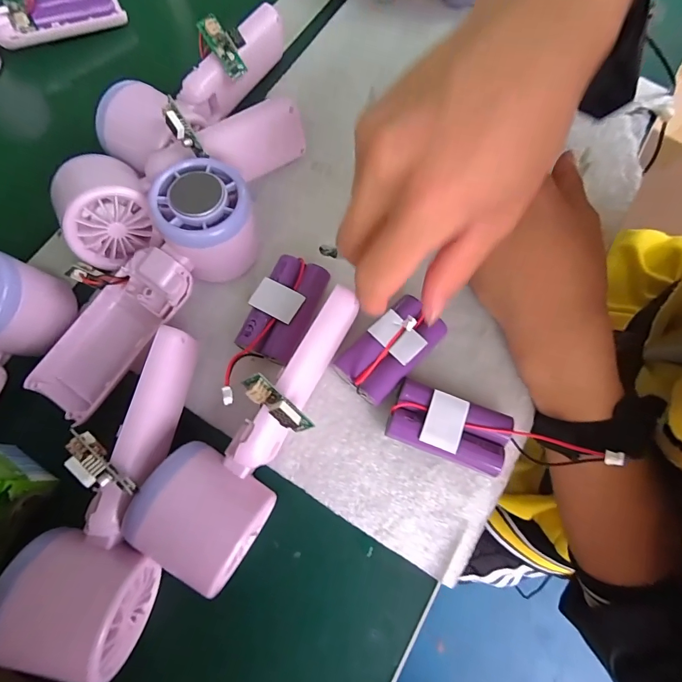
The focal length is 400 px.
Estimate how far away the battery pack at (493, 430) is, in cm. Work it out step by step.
Edges: (400, 387), (619, 464)
True span ≈ 13.4 cm
Apparent span = √((619 - 400)² + (464 - 387)²) = 232 px
Distance = focal length · true span / apparent span = 400 · 13.4 / 232 = 23.1 cm
